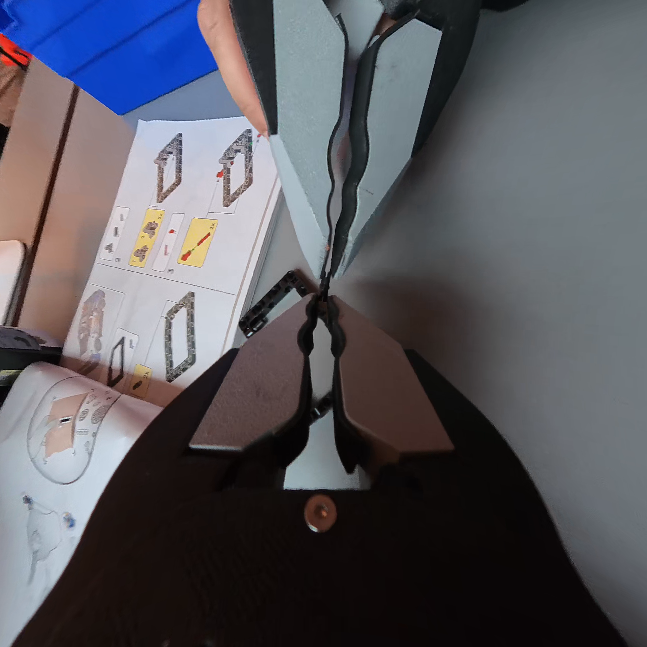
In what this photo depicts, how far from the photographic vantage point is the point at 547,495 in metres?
0.123

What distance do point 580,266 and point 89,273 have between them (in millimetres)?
400

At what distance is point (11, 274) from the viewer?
33.3 cm

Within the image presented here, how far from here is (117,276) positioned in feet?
0.840

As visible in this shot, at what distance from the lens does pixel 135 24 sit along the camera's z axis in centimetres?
22.6

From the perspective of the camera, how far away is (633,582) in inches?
4.29

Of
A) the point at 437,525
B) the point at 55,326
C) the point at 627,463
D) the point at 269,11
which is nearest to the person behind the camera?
the point at 437,525

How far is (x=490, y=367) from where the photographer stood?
140 mm

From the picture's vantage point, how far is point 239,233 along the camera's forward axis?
0.695ft

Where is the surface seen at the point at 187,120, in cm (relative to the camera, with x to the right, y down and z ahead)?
(-13.4, -20.1, 26.8)

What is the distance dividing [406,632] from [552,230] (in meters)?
0.176

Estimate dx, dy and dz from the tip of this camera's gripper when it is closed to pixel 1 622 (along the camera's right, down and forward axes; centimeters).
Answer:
(-24.2, 24.0, 5.2)

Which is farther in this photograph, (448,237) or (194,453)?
(448,237)

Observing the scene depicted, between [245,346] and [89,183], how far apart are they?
1.203 ft

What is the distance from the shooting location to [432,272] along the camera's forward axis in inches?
6.27

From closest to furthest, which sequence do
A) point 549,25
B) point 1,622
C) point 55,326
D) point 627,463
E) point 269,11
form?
point 269,11, point 627,463, point 549,25, point 1,622, point 55,326

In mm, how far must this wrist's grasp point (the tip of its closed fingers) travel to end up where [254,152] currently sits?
154

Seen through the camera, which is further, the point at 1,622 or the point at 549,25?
the point at 1,622

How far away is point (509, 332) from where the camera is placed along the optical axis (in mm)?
140

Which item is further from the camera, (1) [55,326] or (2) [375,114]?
(1) [55,326]

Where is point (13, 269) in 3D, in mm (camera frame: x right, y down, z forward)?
(-381, -66, 334)

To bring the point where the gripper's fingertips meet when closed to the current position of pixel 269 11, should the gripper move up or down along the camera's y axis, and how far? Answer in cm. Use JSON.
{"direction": "up", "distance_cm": 8.6}

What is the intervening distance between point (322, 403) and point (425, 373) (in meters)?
0.089

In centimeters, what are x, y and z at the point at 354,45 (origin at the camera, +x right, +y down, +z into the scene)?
(1.3, -11.7, 11.4)

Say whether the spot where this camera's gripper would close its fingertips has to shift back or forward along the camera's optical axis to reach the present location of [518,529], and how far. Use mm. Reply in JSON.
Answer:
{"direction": "back", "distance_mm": 101}

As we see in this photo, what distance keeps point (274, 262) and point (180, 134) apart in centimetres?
18.0

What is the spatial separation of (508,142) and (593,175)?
0.153ft
